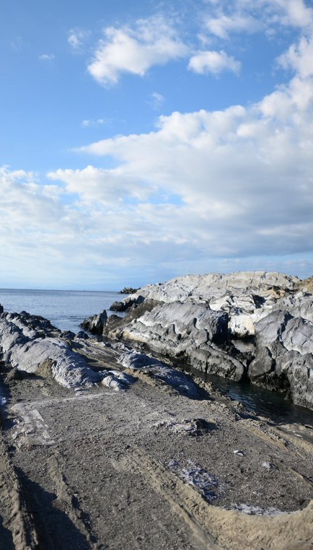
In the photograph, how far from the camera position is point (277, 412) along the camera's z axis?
19240 millimetres

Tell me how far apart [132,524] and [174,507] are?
3.20ft

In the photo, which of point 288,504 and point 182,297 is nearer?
point 288,504

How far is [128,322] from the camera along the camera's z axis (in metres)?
46.7

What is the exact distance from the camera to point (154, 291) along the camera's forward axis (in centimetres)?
5527

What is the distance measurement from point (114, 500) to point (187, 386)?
10875 mm

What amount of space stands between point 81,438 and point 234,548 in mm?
5978

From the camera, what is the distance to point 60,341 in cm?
2485

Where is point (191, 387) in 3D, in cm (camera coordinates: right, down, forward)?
(166, 537, 1899)

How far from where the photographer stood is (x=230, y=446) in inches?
439

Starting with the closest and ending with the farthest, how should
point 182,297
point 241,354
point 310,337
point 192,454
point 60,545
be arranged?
point 60,545
point 192,454
point 310,337
point 241,354
point 182,297

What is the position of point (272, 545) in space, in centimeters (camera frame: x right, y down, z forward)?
(188, 440, 625)

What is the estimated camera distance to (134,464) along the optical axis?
9771 mm

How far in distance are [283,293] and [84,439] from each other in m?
25.3

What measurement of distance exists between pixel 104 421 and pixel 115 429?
89cm

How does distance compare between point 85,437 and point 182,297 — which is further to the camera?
point 182,297

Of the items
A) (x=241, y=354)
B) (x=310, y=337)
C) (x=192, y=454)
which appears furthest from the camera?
(x=241, y=354)

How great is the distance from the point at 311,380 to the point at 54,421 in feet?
44.7

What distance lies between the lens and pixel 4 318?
37827mm

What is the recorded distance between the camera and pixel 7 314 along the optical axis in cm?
4076

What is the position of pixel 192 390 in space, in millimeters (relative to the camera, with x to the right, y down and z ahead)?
(1690, 5424, 18572)

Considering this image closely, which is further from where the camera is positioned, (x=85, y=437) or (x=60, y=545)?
(x=85, y=437)

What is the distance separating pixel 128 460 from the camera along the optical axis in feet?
32.7
